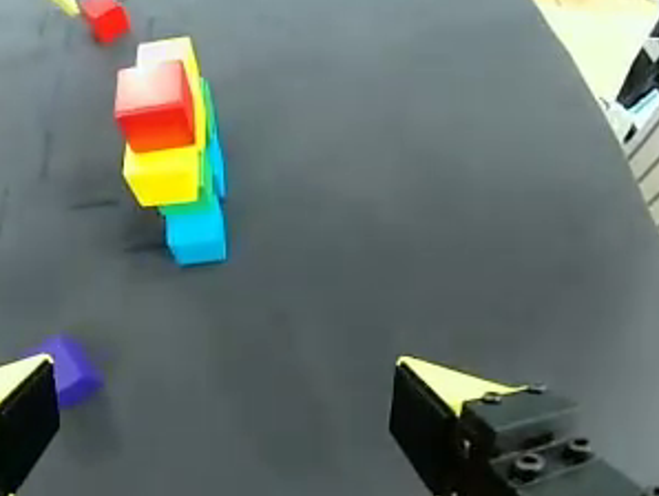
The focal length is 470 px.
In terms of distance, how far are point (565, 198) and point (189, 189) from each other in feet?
0.869

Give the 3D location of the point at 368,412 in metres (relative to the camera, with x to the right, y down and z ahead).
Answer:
(0.025, 0.092, 0.251)

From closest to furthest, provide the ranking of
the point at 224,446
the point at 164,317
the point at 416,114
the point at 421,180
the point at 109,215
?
the point at 224,446 → the point at 164,317 → the point at 109,215 → the point at 421,180 → the point at 416,114

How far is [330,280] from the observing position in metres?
0.280

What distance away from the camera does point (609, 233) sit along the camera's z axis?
30.7cm

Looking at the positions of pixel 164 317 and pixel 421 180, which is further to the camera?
pixel 421 180

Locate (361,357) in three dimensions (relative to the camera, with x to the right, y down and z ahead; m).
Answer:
(0.020, 0.063, 0.263)

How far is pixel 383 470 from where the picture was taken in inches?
9.41

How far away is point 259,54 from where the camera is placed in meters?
0.349

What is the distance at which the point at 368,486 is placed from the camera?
23.5 cm

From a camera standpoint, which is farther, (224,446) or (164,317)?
(164,317)

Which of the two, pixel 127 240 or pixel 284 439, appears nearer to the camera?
pixel 284 439

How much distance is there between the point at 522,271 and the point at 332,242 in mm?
129

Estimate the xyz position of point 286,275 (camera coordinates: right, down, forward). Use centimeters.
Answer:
(-2.6, 1.7, 27.9)

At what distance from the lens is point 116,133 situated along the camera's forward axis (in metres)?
0.310

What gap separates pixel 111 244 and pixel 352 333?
6.35 inches

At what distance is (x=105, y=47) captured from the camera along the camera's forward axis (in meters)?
0.347

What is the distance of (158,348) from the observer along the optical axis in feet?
0.834

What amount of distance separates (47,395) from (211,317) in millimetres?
176

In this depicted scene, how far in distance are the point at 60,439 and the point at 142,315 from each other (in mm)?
94

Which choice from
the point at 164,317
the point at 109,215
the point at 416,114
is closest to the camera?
the point at 164,317

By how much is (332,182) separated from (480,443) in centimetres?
24.4

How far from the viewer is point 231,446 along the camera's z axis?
23.7 cm
